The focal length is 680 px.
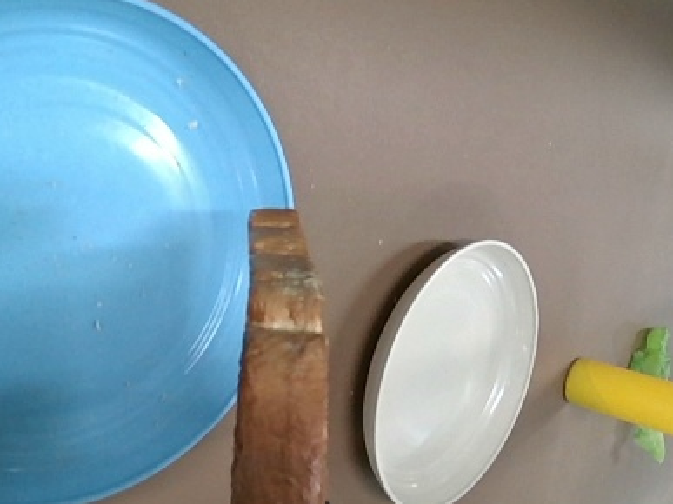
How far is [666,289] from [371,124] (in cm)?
64.4

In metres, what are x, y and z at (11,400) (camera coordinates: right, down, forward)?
(-0.130, 0.060, 0.264)

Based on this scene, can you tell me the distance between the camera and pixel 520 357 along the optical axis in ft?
1.819

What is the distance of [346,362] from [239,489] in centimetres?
30.3

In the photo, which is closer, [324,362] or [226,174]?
[324,362]

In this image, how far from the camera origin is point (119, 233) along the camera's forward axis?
11.32 inches

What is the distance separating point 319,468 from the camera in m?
0.126

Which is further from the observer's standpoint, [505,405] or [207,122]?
[505,405]

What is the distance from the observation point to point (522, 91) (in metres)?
0.524

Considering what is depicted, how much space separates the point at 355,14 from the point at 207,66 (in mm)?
120

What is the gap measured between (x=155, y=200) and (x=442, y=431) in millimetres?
316

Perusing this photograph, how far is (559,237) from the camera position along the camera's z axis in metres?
0.619

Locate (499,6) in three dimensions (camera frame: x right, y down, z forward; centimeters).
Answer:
(11.4, -17.2, 48.1)

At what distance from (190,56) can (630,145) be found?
21.82 inches

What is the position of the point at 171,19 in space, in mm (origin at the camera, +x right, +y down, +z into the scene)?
(-66, -92, 272)

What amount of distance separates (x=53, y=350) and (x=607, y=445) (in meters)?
0.755

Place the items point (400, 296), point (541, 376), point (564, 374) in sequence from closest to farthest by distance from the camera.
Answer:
1. point (400, 296)
2. point (541, 376)
3. point (564, 374)

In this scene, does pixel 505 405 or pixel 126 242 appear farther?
pixel 505 405

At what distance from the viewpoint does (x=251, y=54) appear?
33.2cm

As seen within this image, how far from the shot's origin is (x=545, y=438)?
2.244 ft

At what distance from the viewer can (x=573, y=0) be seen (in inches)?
21.99

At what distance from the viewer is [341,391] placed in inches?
16.85

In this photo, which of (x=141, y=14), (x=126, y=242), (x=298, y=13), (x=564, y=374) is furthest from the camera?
(x=564, y=374)
